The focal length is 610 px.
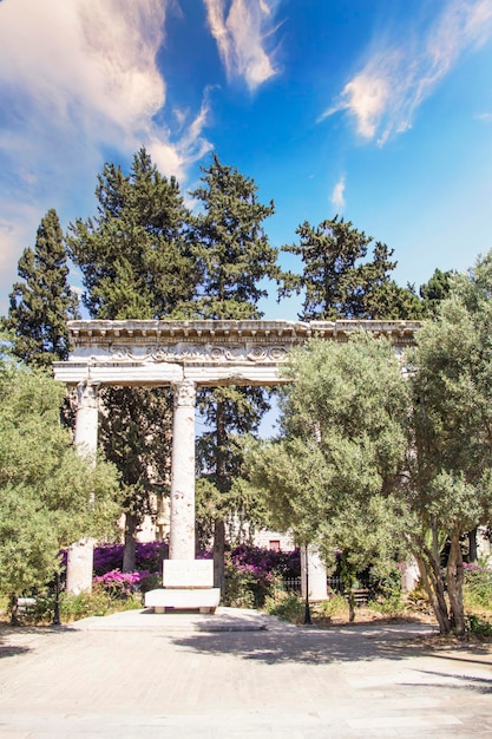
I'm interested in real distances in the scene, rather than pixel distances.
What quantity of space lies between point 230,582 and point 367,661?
506 inches

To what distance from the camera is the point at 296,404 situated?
42.3 ft

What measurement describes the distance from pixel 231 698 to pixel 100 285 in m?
22.8

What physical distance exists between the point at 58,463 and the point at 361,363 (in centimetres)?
724

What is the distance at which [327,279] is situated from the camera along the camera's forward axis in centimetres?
3225

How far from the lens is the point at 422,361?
12.6 metres

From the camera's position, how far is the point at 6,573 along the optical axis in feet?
35.5

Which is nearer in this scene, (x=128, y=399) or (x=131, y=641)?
(x=131, y=641)

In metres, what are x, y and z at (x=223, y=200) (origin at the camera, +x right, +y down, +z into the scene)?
(-1.11, -8.42, 30.20)

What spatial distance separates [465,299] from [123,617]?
1298 centimetres

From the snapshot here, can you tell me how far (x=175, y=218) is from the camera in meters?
31.4

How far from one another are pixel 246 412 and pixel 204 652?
588 inches

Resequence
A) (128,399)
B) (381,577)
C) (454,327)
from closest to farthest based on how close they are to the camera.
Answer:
(454,327)
(381,577)
(128,399)

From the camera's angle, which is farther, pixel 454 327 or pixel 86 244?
pixel 86 244

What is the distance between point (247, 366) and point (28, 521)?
11.6 metres

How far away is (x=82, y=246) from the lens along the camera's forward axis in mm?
28797

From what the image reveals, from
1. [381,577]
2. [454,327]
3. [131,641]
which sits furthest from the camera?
[381,577]

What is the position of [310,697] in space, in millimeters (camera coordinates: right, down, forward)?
(914, 4612, 8555)

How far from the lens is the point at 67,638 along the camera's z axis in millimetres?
14953

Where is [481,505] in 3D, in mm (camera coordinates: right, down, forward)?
(4362, 2519, 11227)

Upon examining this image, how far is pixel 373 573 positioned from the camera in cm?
1859

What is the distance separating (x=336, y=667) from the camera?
10.7 m

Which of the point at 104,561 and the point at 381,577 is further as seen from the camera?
the point at 104,561
